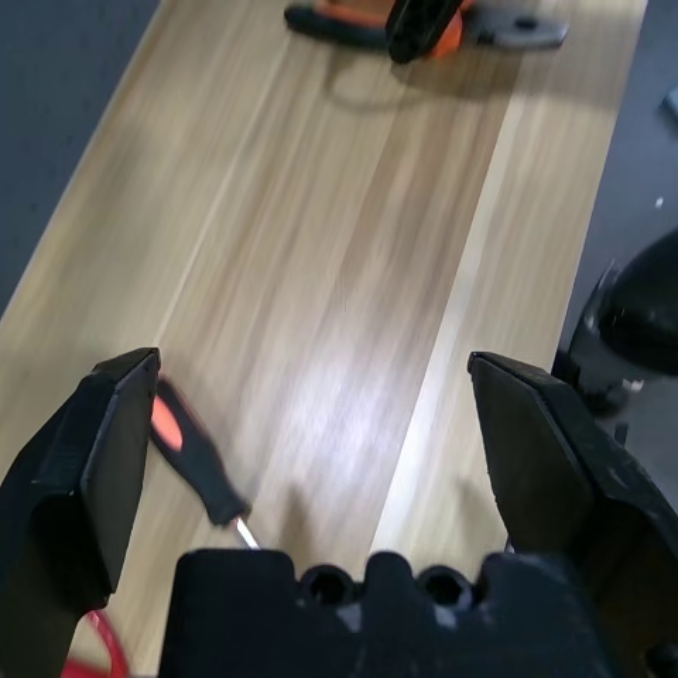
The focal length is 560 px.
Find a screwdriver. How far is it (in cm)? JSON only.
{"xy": [180, 437], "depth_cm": 26.3}
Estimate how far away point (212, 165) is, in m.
0.325
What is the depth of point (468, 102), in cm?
30.2
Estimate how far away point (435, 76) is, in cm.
31.2
